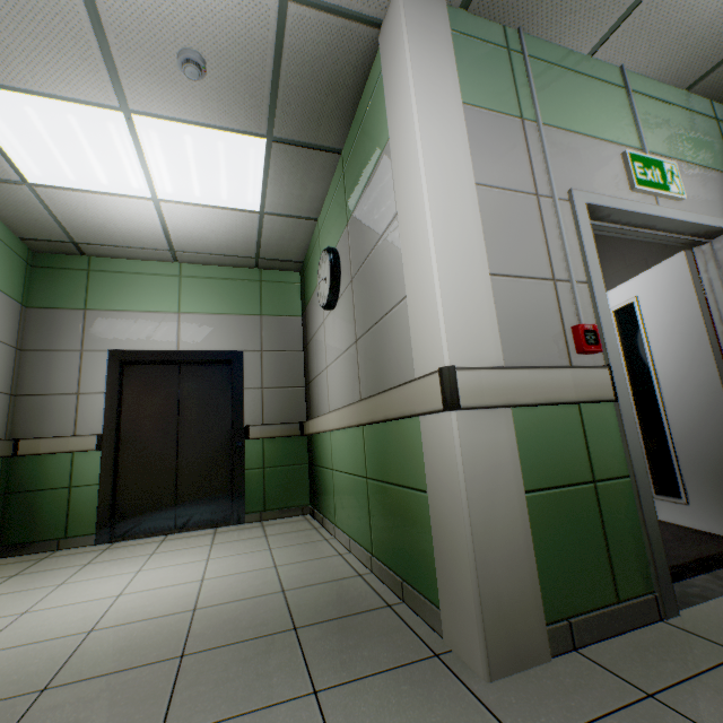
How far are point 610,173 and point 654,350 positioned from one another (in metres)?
1.62

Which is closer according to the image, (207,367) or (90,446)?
(90,446)

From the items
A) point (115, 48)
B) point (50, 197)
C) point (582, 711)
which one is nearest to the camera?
point (582, 711)

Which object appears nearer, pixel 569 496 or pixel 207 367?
pixel 569 496

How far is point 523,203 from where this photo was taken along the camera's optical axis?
1.93 meters

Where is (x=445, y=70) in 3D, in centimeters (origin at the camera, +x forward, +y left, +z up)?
(192, -45, 155)

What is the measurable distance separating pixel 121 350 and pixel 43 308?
943 mm

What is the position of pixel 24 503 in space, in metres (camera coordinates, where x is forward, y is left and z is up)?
(3.71, 3.46, -1.45)

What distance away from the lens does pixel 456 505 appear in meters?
1.46

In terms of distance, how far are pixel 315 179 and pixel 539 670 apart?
3686 millimetres

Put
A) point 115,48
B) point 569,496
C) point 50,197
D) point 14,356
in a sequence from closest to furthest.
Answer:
point 569,496, point 115,48, point 50,197, point 14,356

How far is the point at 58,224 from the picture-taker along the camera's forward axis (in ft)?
12.4

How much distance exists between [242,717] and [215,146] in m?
3.51

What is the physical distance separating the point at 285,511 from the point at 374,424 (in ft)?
8.84

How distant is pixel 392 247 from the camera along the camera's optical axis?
2109 millimetres

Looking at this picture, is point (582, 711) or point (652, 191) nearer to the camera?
point (582, 711)

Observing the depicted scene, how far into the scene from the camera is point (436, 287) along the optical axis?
160cm

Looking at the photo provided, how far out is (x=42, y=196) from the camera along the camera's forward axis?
334 cm

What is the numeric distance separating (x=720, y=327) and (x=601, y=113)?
1.71m

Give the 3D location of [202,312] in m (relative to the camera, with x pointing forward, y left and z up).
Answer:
(4.68, 2.05, 0.64)

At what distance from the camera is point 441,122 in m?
1.83

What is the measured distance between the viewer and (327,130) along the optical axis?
287 cm

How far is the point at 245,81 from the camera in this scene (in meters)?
2.44
